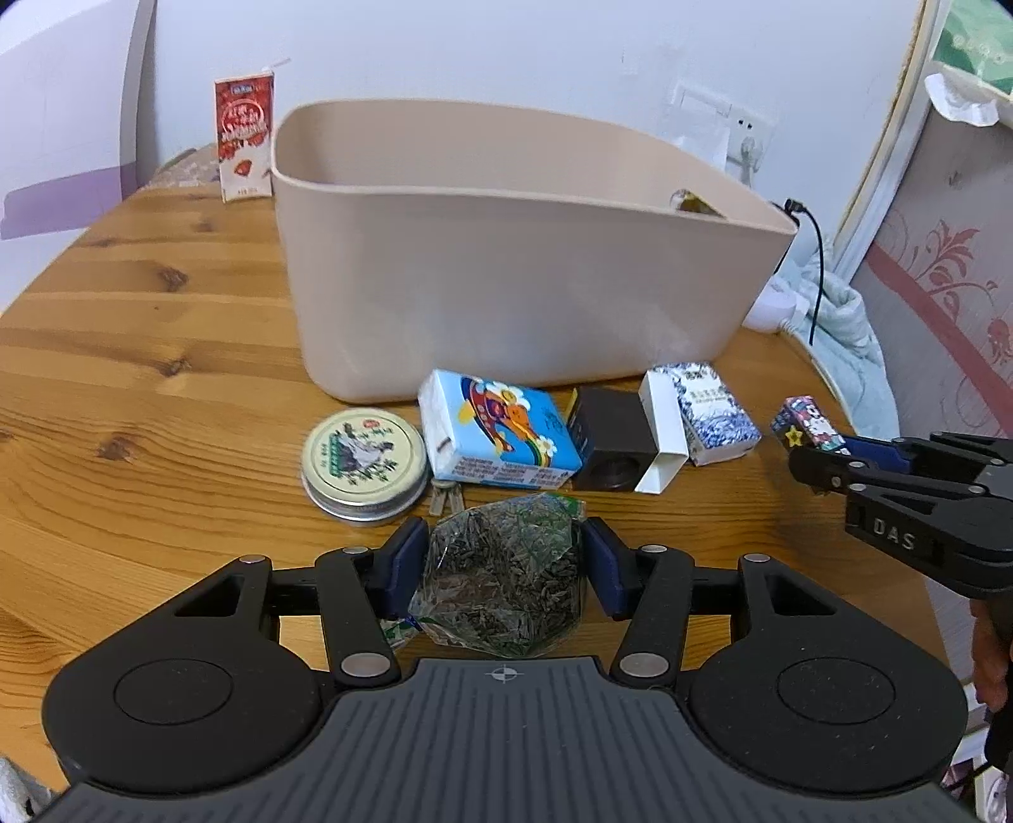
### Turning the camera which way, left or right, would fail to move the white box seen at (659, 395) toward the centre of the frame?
left

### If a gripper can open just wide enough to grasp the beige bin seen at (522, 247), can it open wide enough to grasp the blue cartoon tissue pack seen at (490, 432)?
yes

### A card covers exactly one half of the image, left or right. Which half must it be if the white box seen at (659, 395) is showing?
left

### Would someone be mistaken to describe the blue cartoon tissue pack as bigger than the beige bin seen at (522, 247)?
yes

